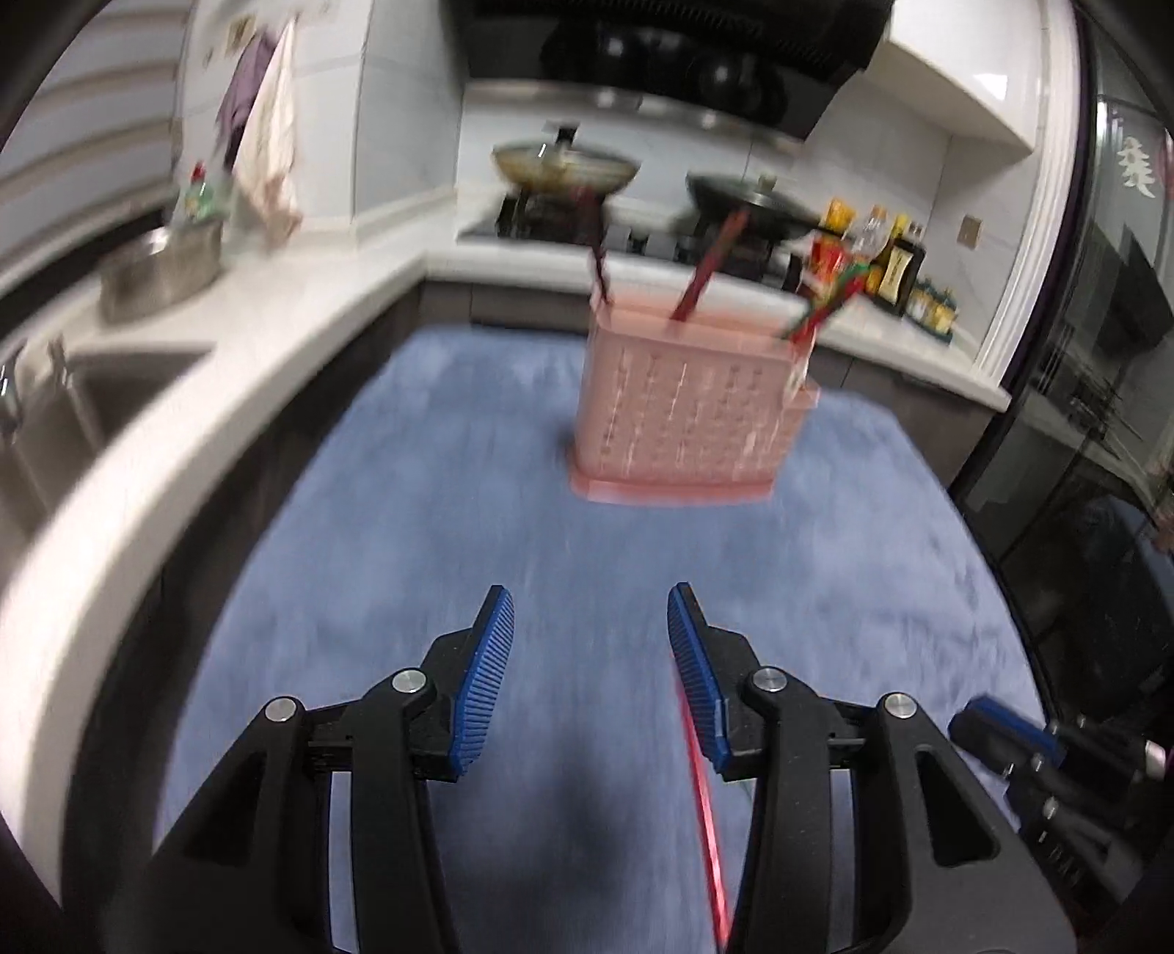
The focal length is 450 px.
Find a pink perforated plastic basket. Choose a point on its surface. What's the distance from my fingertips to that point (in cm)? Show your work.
Where the fingertips would meet: pixel (587, 593), depth ≈ 13.1 cm
Pink perforated plastic basket: pixel (690, 412), depth ≈ 30.7 cm
Forward = object depth − fingertip depth = 30.7 − 13.1 = 17.6 cm
Right of the fingertips ≈ 7.2 cm
Down from the fingertips ≈ -7.9 cm
Distance = √(forward² + right² + down²) = √(17.6² + 7.2² + (-7.9)²) = 20.6 cm
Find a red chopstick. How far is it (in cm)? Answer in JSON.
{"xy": [739, 220], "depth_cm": 28.0}
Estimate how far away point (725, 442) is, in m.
0.33
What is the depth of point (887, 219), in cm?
98.5
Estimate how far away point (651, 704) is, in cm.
23.6
